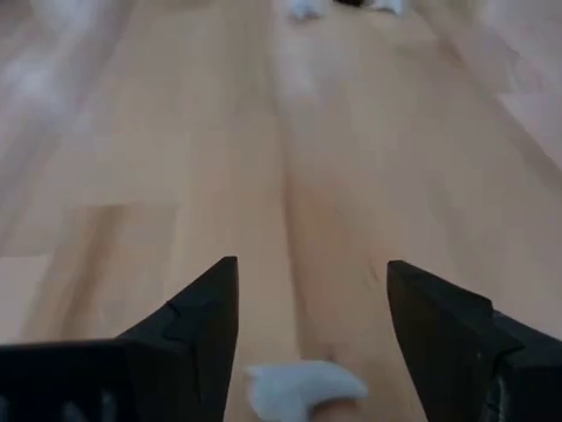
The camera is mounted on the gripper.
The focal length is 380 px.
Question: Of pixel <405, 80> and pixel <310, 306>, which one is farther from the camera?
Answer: pixel <405, 80>

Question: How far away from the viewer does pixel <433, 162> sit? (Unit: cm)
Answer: roughly 18.8 cm

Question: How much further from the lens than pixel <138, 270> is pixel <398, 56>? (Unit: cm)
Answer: roughly 12.3 cm

